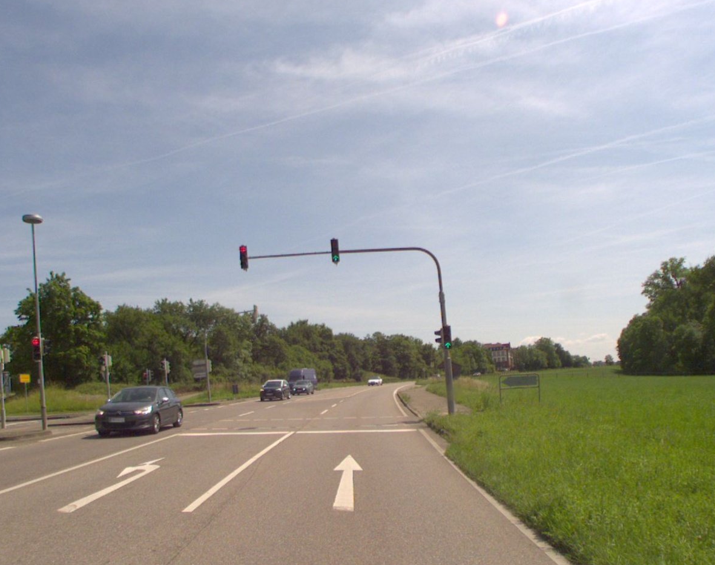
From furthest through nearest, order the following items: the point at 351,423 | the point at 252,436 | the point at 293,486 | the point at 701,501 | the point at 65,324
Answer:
the point at 65,324 → the point at 351,423 → the point at 252,436 → the point at 293,486 → the point at 701,501

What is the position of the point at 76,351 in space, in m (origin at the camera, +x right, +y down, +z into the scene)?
(-28.70, 6.88, 58.41)

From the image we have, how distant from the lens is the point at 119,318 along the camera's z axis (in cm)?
6453

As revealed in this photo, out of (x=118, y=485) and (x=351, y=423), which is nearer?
(x=118, y=485)

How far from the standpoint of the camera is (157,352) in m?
66.6

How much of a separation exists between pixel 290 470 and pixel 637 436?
6701mm

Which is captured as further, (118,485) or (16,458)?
(16,458)

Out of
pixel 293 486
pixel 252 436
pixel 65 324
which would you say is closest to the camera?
pixel 293 486

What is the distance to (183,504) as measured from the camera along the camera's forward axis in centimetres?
697

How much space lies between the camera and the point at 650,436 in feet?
37.6

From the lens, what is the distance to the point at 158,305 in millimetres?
77300

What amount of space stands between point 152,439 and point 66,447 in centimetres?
211

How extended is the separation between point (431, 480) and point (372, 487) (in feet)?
3.58

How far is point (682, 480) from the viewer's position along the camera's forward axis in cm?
615

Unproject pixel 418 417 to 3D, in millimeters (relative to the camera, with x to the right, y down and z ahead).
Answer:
(2184, 4886, 21131)

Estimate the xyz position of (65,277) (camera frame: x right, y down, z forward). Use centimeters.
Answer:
(-3065, -52, 6097)

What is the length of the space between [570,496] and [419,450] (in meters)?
6.55

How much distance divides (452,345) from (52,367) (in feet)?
168

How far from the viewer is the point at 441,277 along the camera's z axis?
21314 mm

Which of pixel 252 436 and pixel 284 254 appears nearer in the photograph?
pixel 252 436

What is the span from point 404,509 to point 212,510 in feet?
7.50

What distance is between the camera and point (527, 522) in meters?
5.79

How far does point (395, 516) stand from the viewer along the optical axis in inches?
243
